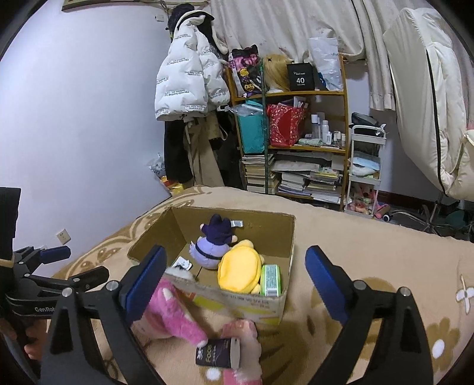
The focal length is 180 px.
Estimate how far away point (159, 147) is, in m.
1.318
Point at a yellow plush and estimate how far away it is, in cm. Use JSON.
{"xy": [240, 272], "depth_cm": 26.7}
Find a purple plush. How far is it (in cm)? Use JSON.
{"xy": [210, 249], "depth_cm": 31.1}
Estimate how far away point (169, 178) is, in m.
1.248
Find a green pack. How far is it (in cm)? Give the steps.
Location: (271, 280)
Endpoints: (259, 280), (281, 280)
Span in the image = 281 − 259 = 22 px
True span ≈ 3.1 cm
Depth = focal length × true span / span in the image = 180 × 3.1 / 22 = 25.4 cm
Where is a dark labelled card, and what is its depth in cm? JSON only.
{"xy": [218, 352], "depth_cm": 17.0}
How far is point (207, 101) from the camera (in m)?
0.917
